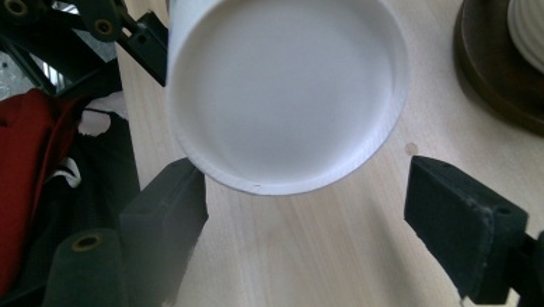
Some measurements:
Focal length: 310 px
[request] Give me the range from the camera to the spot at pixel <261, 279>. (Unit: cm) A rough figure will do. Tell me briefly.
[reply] The spot at pixel <261, 279> sits about 15 centimeters away.
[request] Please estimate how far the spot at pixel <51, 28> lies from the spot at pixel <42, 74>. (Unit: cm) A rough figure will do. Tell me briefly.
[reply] Straight line: 91 centimeters.
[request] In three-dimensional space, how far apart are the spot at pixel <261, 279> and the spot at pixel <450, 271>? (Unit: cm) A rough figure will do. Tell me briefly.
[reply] Best guess: 10 centimeters.
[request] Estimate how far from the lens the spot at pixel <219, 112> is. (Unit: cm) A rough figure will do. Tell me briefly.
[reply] It's about 7 centimeters away.
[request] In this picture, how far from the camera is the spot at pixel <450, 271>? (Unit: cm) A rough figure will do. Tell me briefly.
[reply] Estimated at 8 centimeters.
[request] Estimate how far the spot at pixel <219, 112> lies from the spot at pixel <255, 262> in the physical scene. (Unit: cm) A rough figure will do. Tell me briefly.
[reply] The distance is about 11 centimeters.
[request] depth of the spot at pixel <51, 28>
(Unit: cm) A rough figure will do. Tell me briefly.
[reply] I'd estimate 39 centimeters.
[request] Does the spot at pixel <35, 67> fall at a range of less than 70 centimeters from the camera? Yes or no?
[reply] no
